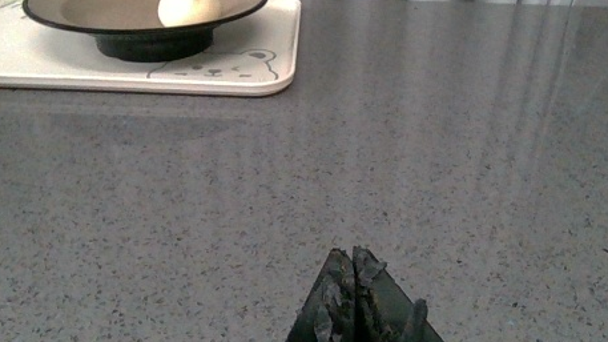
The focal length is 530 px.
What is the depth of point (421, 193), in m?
0.322
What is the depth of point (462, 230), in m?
0.291
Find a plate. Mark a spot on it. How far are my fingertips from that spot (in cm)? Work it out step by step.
Where the fingertips would meet: at (336, 262), depth ~ 10.0 cm
Plate: at (109, 4), depth ~ 54.4 cm
Ahead = object depth - fingertip depth = 54.4 - 10.0 = 44.4 cm
Right of the fingertips ~ -19.8 cm
Down from the fingertips ~ -16.6 cm
Distance = sqrt(ahead**2 + right**2 + down**2) = sqrt(44.4**2 + (-19.8)**2 + (-16.6)**2) = 51.4 cm
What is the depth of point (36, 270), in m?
0.257
